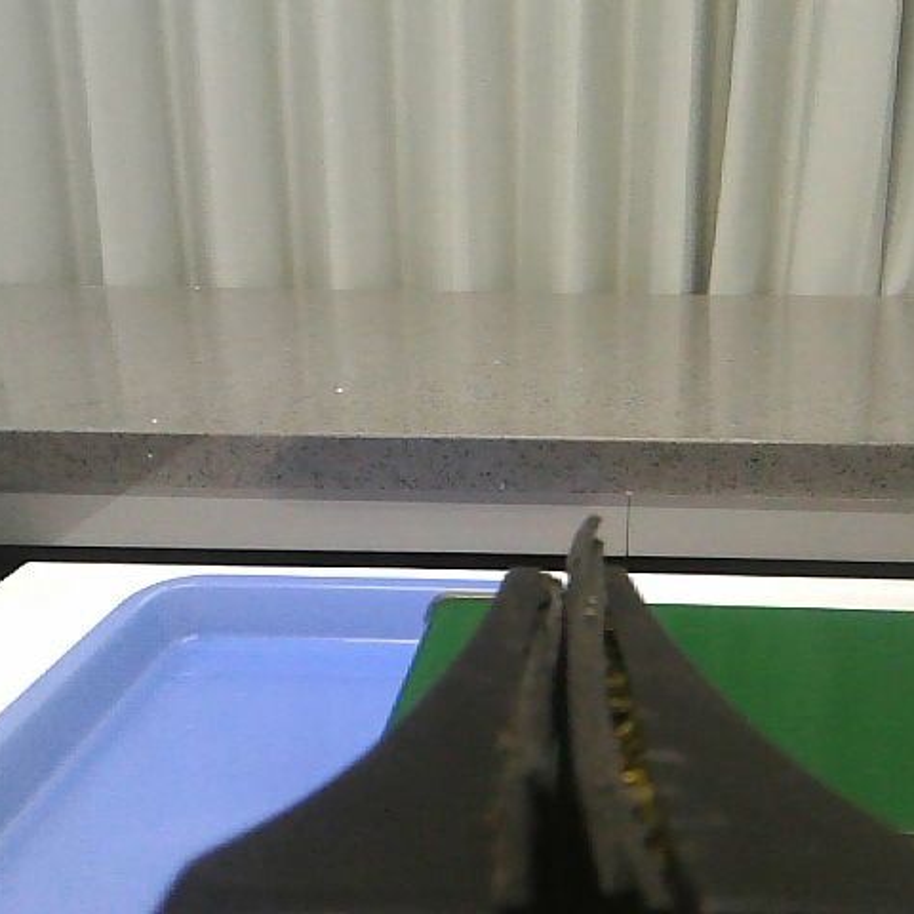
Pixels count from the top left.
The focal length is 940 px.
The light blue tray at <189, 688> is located 42 centimetres from the end effector's fingertips.
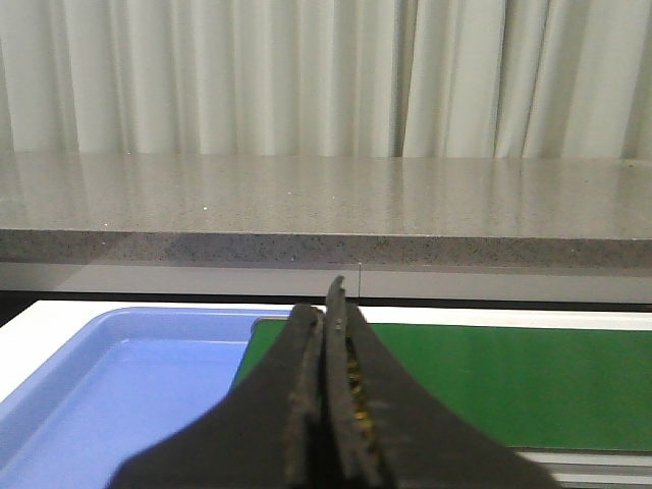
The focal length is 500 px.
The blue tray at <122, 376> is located 40 centimetres from the end effector's fingertips.
